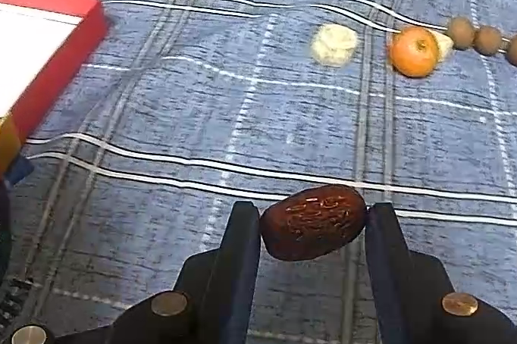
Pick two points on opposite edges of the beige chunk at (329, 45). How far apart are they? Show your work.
True size: about 3.1 cm
Edges: (310, 45), (358, 45)
Size in the image = 358 - 310 = 48 px
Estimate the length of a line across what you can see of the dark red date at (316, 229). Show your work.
True size: about 1.8 cm
Edges: (301, 191), (327, 254)
Size in the image = sqrt((327 - 301)^2 + (254 - 191)^2) = 68 px
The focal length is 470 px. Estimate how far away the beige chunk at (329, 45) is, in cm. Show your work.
Distance = focal length * true size / size in the image = 470 * 3.1 / 48 = 30.4 cm
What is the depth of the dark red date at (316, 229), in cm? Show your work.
Distance = focal length * true size / size in the image = 470 * 1.8 / 68 = 12.4 cm
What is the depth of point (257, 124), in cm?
26.3
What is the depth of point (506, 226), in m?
0.23
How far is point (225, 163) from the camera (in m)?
0.24
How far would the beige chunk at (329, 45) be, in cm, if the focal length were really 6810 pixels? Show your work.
Distance = focal length * true size / size in the image = 6810 * 3.1 / 48 = 439.8 cm
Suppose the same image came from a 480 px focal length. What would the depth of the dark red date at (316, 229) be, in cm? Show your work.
Distance = focal length * true size / size in the image = 480 * 1.8 / 68 = 12.7 cm
